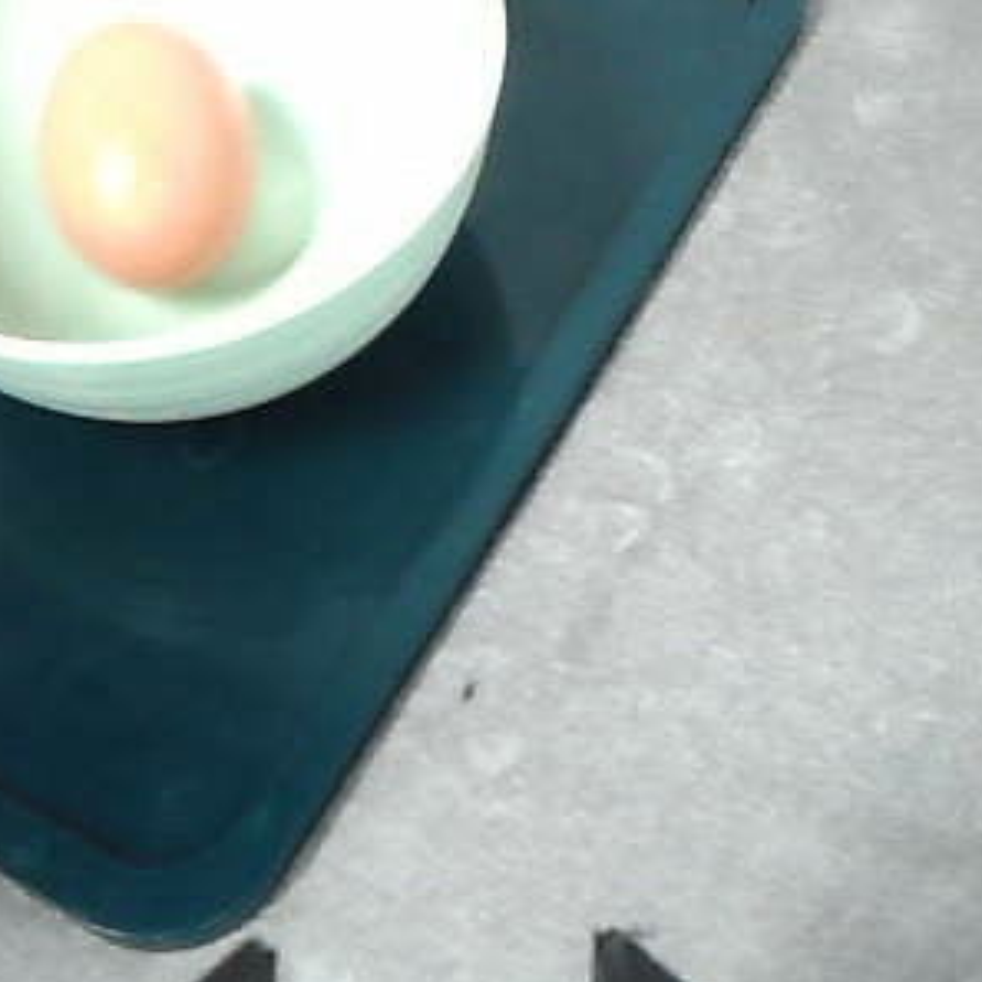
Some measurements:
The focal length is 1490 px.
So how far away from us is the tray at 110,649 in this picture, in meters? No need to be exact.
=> 0.29
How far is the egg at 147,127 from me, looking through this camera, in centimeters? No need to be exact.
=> 29
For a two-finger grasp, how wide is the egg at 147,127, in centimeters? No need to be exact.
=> 4
